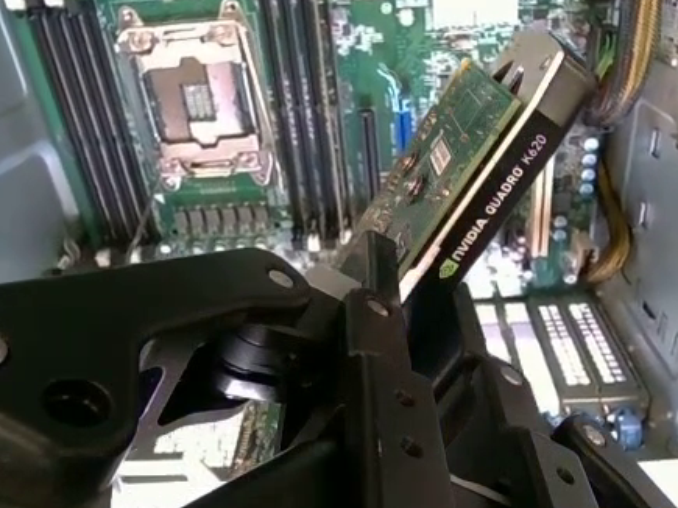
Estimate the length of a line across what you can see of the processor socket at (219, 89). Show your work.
Real size ≈ 6.8 cm
Edges: (146, 106), (260, 81)
Apparent size = √((260 - 146)² + (106 - 81)²) = 117 px
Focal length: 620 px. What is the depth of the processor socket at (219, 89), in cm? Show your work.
Distance = focal length · real size / apparent size = 620 · 6.8 / 117 = 36.0 cm
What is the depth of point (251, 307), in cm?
9.9
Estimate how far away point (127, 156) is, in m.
0.37
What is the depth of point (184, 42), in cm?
33.2
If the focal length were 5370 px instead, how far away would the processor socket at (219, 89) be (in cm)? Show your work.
Distance = focal length · real size / apparent size = 5370 · 6.8 / 117 = 312.1 cm
